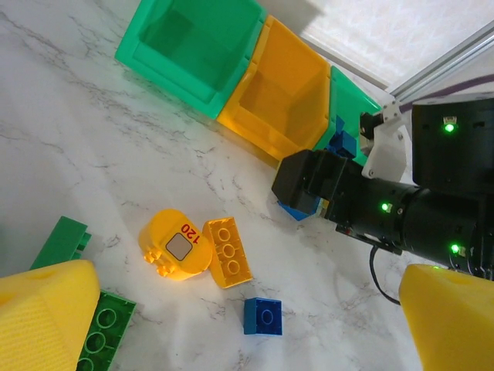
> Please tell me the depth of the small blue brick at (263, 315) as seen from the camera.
About 28.9 centimeters.
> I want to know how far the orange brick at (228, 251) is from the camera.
About 29.6 centimeters.
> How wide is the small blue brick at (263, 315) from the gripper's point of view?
About 3.7 centimeters.
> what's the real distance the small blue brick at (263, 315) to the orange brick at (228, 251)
About 7.0 centimeters.
